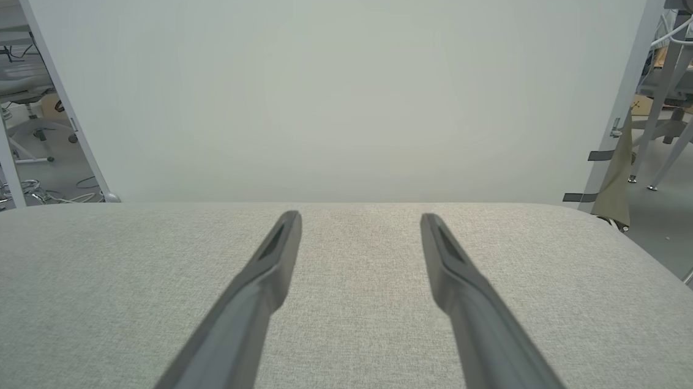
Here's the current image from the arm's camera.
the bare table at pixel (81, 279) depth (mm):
327
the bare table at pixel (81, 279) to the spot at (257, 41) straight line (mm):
477
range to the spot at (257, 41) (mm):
575
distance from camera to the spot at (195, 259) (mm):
349
